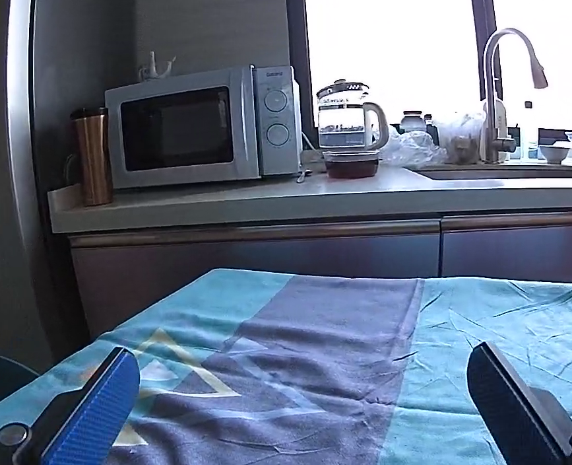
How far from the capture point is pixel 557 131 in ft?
4.079

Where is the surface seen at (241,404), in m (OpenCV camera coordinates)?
(-0.034, 0.128, 0.281)

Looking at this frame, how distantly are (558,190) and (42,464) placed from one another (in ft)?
2.785

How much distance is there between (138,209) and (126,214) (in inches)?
1.17

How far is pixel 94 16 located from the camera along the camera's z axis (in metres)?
0.888

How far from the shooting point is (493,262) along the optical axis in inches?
27.49

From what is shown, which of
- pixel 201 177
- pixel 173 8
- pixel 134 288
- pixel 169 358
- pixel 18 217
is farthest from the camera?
pixel 173 8

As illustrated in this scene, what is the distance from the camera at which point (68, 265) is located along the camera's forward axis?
31.64 inches

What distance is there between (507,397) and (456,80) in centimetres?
145.1

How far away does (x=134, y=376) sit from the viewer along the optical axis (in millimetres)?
110

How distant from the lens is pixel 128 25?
1110mm

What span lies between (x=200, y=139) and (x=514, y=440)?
0.874m

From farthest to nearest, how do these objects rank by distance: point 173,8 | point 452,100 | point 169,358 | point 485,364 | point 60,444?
point 452,100 → point 173,8 → point 169,358 → point 485,364 → point 60,444

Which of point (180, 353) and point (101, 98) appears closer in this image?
point (180, 353)

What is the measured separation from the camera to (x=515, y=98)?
1.153 m

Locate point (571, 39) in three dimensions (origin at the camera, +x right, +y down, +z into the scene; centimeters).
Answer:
(115.5, -79.8, 120.6)

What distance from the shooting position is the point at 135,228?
2.387 feet

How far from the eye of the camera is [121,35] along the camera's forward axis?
1061mm

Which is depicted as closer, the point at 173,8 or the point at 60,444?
the point at 60,444

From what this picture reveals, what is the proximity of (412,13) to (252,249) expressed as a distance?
1092mm

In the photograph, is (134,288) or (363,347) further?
(134,288)

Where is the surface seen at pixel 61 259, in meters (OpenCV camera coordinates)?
(-0.486, 0.056, 0.777)

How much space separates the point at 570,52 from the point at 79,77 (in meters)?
1.736
